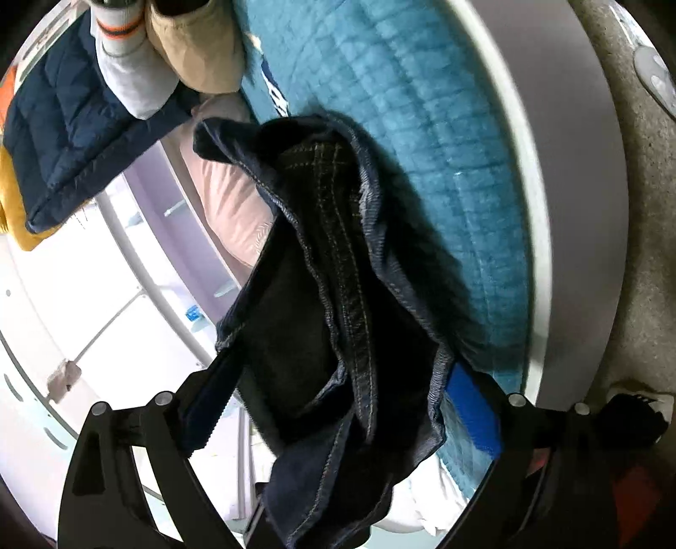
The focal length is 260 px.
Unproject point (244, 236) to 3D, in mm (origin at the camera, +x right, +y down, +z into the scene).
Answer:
(-231, -97, 620)

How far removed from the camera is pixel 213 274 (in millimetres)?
1232

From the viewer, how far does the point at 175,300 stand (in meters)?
1.276

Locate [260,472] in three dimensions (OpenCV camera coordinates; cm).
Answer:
(-39.3, 100.8, 101.6)

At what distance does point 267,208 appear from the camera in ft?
1.956

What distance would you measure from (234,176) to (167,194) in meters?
0.795

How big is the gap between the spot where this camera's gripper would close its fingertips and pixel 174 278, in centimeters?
141.4

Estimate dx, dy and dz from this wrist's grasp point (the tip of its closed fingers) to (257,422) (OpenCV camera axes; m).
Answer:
(-0.043, 0.041, -0.011)

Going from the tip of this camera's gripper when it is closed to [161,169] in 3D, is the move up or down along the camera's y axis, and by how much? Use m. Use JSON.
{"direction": "up", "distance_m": 0.557}

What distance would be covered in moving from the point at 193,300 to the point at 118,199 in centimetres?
74.7

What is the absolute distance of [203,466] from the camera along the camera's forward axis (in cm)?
113.2

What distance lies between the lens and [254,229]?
0.607 metres

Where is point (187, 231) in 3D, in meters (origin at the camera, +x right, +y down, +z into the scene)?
(-0.742, -0.216, 1.133)

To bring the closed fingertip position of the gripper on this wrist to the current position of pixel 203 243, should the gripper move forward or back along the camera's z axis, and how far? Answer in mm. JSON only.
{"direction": "forward", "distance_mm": 1041}

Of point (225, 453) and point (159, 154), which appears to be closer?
point (159, 154)

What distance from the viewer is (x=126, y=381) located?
4.117 ft

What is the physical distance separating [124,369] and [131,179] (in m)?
1.239

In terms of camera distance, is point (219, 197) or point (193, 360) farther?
point (193, 360)

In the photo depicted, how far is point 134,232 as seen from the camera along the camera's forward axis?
110.2 centimetres

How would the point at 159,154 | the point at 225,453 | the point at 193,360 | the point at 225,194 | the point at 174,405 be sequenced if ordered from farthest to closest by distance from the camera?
the point at 193,360 > the point at 225,453 > the point at 159,154 > the point at 225,194 > the point at 174,405

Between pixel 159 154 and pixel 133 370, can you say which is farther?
pixel 133 370

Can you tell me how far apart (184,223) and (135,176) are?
15.48 inches

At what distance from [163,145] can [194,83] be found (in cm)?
102.6

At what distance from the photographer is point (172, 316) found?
129.3 centimetres

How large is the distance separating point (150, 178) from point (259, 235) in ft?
3.001

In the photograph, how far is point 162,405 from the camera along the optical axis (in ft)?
0.223

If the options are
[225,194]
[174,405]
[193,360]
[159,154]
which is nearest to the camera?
[174,405]
